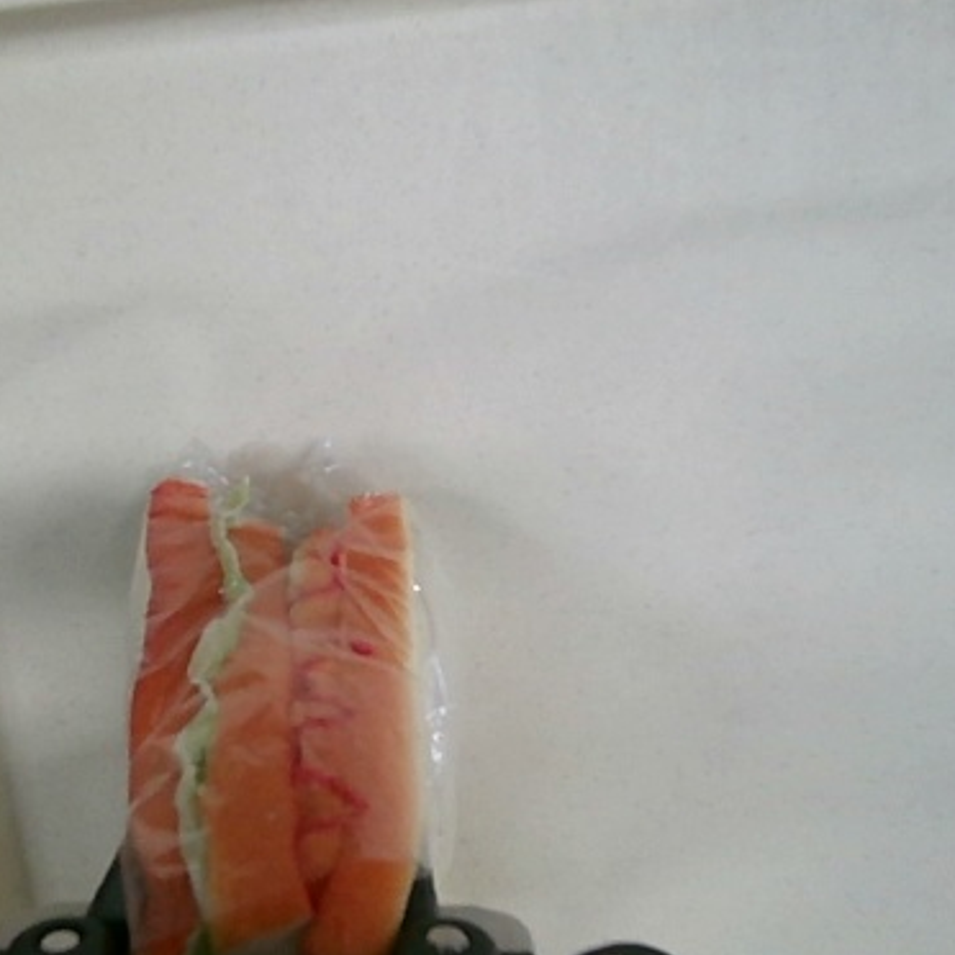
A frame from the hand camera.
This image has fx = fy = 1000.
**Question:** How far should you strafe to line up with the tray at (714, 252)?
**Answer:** 3.5 in right.

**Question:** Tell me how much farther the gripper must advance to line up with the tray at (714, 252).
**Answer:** 2.6 in.

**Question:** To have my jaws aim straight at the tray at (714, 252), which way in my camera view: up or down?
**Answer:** Up.

